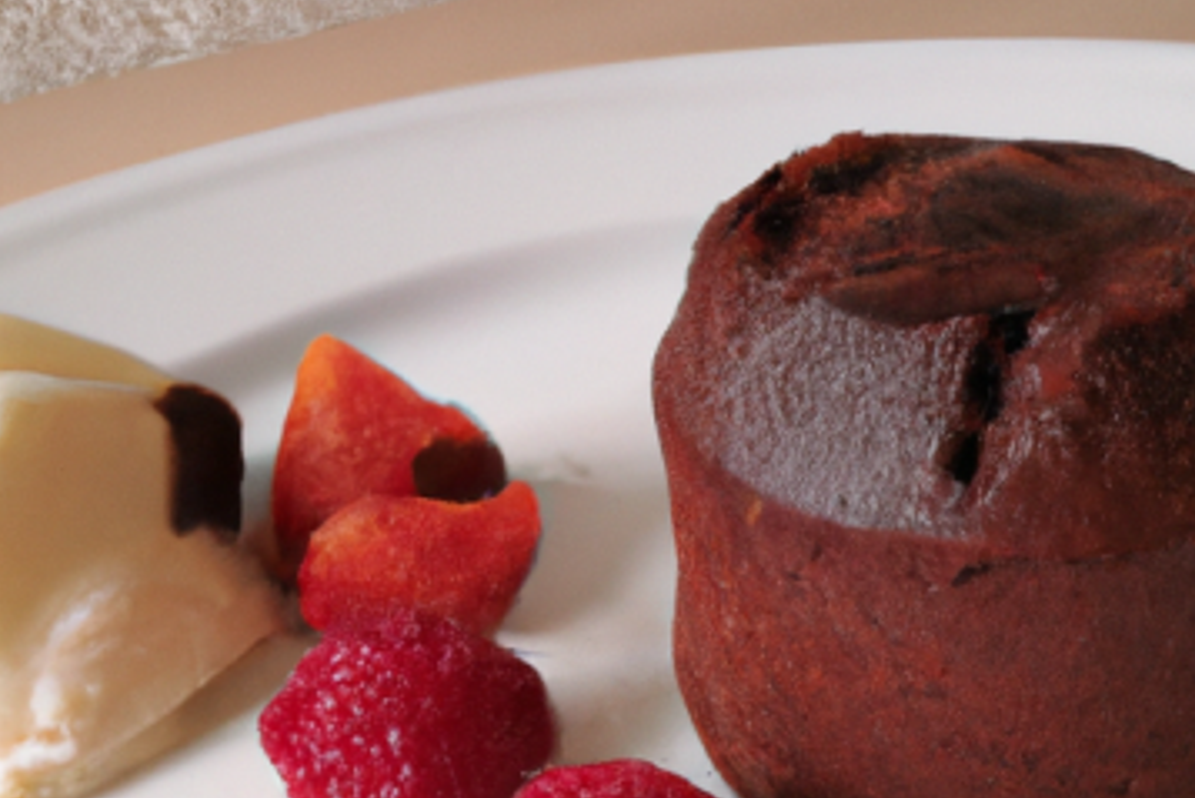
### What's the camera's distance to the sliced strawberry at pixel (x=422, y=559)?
By my estimate, the sliced strawberry at pixel (x=422, y=559) is 272 mm from the camera.

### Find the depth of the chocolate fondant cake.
The picture puts the chocolate fondant cake at a depth of 222 mm.

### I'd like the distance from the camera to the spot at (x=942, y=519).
Looking through the camera, the spot at (x=942, y=519) is about 223 mm away.

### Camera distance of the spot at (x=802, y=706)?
From where the picture was taken, the spot at (x=802, y=706) is about 241 mm away.

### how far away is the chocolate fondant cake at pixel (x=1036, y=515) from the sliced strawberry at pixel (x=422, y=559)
The sliced strawberry at pixel (x=422, y=559) and the chocolate fondant cake at pixel (x=1036, y=515) are 78 mm apart.

